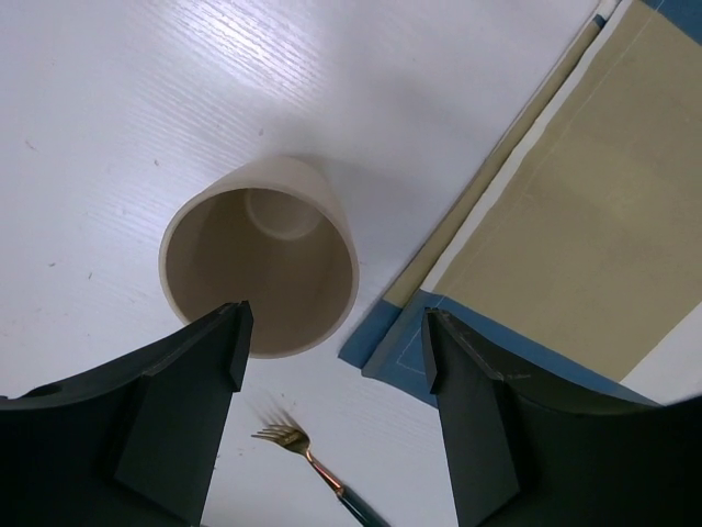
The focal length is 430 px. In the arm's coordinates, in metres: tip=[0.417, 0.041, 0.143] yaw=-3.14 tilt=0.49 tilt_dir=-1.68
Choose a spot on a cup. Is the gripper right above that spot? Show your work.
Cup: pixel (261, 238)
Spot straight below the gripper: (330, 215)
Error right in the image ~ -0.042 m
Error up in the image ~ -0.014 m
Image right, in the arm's axes = (cos(yaw), sin(yaw)) = (cos(-3.14), sin(-3.14)) = (-1.000, -0.002)
Image up, in the arm's axes = (-sin(yaw), cos(yaw)) = (0.002, -1.000)
Move = error right * image right + error up * image up = -0.042 * (-1.000, -0.002) + (-0.014) * (0.002, -1.000) = (0.042, 0.014) m
New position = tip + move = (0.417, 0.041) + (0.042, 0.014) = (0.459, 0.055) m
Length of the move = sqrt(0.042**2 + 0.014**2) = 0.044 m
Lined up (within 0.02 m)? 0.044 >= 0.02, so no
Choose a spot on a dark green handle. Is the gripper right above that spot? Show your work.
Dark green handle: pixel (362, 511)
Spot straight below the gripper: (330, 215)
Error right in the image ~ 0.025 m
Error up in the image ~ -0.275 m
Image right, in the arm's axes = (cos(yaw), sin(yaw)) = (cos(-3.14), sin(-3.14)) = (-1.000, -0.002)
Image up, in the arm's axes = (-sin(yaw), cos(yaw)) = (0.002, -1.000)
Move = error right * image right + error up * image up = 0.025 * (-1.000, -0.002) + (-0.275) * (0.002, -1.000) = (-0.026, 0.275) m
New position = tip + move = (0.417, 0.041) + (-0.026, 0.275) = (0.391, 0.316) m
Length of the move = sqrt((-0.026)**2 + 0.275**2) = 0.276 m
Lined up (within 0.02 m)? 0.276 >= 0.02, so no
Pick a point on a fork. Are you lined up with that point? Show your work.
Fork: pixel (286, 436)
Spot straight below the gripper: (330, 215)
Error right in the image ~ -0.037 m
Error up in the image ~ -0.184 m
Image right, in the arm's axes = (cos(yaw), sin(yaw)) = (cos(-3.14), sin(-3.14)) = (-1.000, -0.002)
Image up, in the arm's axes = (-sin(yaw), cos(yaw)) = (0.002, -1.000)
Move = error right * image right + error up * image up = -0.037 * (-1.000, -0.002) + (-0.184) * (0.002, -1.000) = (0.037, 0.184) m
New position = tip + move = (0.417, 0.041) + (0.037, 0.184) = (0.454, 0.225) m
Length of the move = sqrt(0.037**2 + 0.184**2) = 0.188 m
Lined up (within 0.02 m)? 0.188 >= 0.02, so no
